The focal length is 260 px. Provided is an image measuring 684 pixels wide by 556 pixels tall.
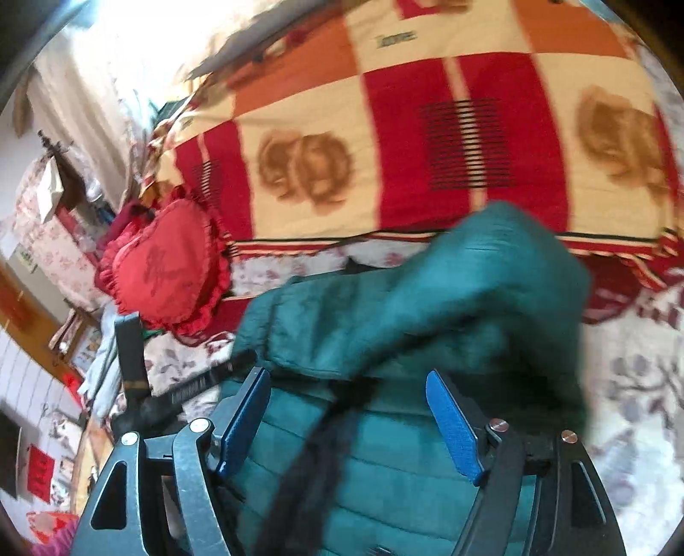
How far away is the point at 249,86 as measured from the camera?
0.343m

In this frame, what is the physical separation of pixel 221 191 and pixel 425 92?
1.459 ft

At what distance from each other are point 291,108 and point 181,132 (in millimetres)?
360

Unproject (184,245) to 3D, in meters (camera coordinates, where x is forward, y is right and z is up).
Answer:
(0.549, -0.393, 0.142)

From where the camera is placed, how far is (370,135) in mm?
330

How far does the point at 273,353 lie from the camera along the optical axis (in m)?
0.314

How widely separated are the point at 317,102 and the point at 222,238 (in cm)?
38.1

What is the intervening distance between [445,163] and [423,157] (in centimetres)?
3.1

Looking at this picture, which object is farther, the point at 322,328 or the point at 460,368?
the point at 322,328

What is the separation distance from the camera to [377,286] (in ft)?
0.931

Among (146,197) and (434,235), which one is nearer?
(434,235)

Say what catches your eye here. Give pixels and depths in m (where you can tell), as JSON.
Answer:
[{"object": "red frilled cushion", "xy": [167, 273], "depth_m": 0.545}, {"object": "black trim strip", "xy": [321, 462], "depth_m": 0.208}, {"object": "jacket", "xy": [470, 290]}]

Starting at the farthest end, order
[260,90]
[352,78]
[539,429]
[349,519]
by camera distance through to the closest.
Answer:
[260,90]
[352,78]
[349,519]
[539,429]

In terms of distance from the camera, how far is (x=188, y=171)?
51.6 centimetres

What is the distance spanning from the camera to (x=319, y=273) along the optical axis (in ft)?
1.538

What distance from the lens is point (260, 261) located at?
0.526 m

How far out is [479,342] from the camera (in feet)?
0.672

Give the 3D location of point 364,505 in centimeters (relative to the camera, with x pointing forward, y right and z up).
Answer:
(16.4, 1.6, -16.1)
